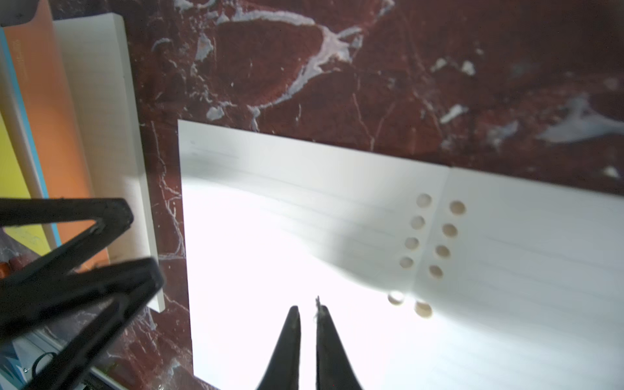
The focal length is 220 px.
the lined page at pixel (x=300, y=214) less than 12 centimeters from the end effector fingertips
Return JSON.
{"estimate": true}

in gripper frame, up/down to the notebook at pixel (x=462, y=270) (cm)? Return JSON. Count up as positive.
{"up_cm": 1.5}

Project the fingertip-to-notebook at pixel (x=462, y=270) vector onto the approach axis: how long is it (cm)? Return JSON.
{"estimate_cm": 1.1}

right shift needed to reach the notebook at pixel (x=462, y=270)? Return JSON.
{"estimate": true}

